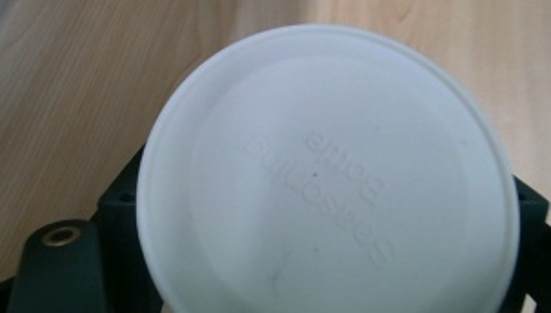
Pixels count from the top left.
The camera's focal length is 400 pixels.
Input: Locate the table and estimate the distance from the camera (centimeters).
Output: (173, 4), 25.7 cm
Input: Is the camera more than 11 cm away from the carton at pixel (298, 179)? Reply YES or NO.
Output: I don't see the carton anywhere in the frame.
